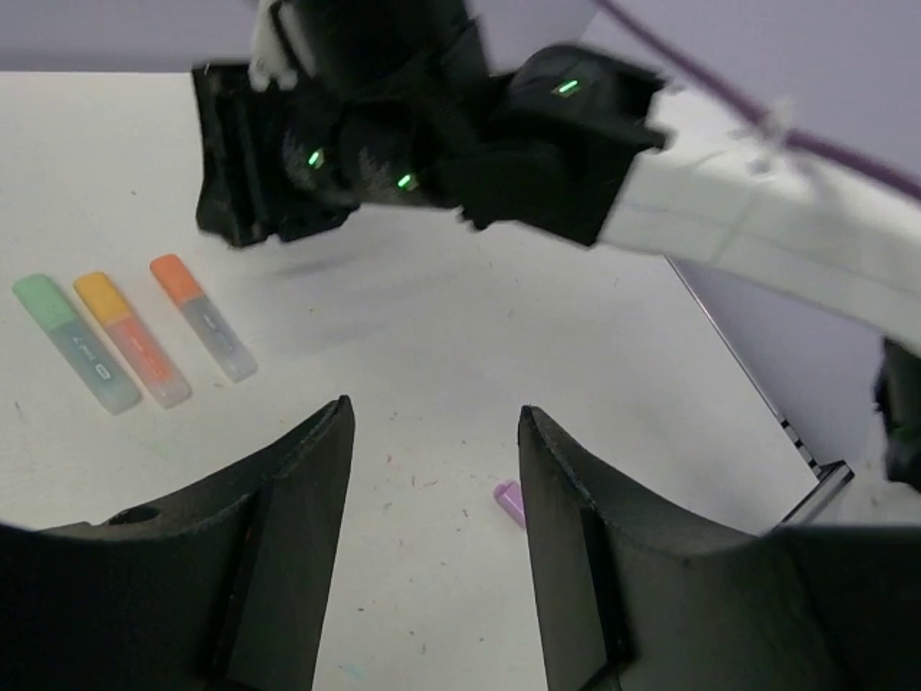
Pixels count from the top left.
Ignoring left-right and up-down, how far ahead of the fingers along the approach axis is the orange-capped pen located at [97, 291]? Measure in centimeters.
About 21.3 centimeters along the axis.
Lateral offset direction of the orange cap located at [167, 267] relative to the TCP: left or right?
For the orange cap located at [167, 267], it's left.
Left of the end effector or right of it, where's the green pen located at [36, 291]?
My answer: left.
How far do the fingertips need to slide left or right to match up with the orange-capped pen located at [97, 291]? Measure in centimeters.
About 26.7 centimeters to the left.
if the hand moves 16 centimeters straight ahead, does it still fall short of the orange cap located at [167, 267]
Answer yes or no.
Yes.
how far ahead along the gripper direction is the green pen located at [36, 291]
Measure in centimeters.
Approx. 19.9 centimeters.
